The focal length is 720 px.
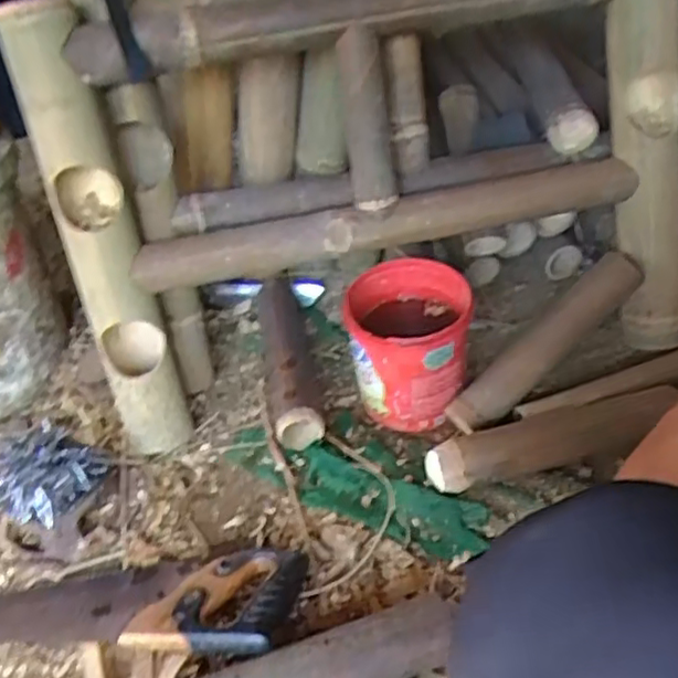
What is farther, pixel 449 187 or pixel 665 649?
pixel 449 187

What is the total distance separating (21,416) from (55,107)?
42.2 cm

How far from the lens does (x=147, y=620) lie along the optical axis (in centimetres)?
67.0

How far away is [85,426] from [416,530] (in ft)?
1.459

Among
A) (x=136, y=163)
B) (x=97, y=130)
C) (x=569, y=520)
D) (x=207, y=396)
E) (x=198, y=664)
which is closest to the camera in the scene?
(x=569, y=520)

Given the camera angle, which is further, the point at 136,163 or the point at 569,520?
the point at 136,163

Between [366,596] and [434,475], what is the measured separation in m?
0.146

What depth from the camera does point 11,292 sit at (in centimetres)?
87.7

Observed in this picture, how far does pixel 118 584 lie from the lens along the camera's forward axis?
73.3 centimetres

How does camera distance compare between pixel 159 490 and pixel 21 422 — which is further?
pixel 21 422

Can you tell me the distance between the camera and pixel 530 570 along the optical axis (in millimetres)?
219

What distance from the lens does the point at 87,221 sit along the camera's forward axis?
751 millimetres

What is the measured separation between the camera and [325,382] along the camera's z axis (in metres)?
0.939

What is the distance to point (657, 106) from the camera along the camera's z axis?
2.888ft

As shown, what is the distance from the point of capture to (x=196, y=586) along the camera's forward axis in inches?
27.19

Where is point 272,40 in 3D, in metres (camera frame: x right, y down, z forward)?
(-0.065, -0.292, 0.708)

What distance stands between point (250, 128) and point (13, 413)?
474mm

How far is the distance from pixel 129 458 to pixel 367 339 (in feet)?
1.045

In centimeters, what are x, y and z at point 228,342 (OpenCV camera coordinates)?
(-15.1, 0.5, 98.6)

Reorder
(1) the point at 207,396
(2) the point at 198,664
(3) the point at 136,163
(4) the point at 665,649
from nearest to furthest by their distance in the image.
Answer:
(4) the point at 665,649
(2) the point at 198,664
(3) the point at 136,163
(1) the point at 207,396

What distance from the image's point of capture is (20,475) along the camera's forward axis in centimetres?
73.5

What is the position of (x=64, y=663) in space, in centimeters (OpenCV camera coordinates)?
(-26.0, 30.7, 68.5)

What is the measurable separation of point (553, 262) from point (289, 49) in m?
0.485
